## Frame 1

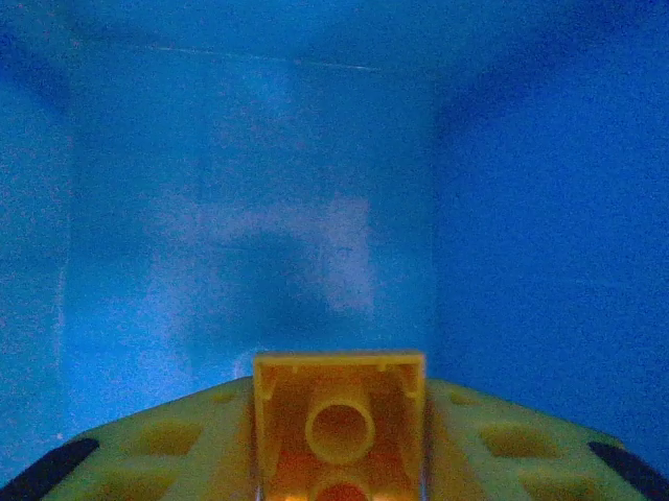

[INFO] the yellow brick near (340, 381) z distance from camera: 8 centimeters
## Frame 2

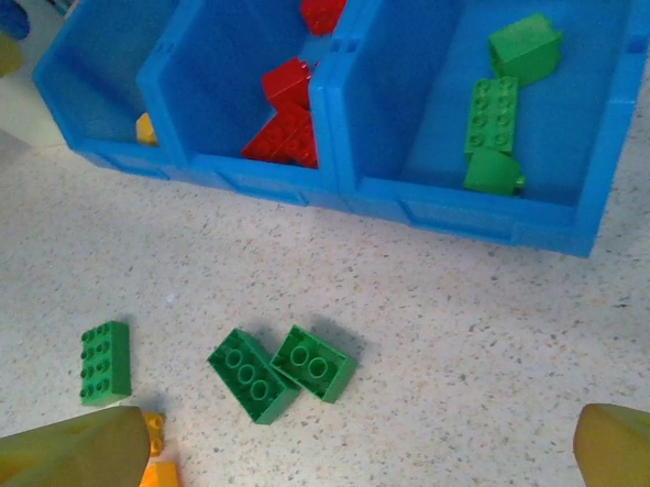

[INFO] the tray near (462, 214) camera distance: 25 centimeters
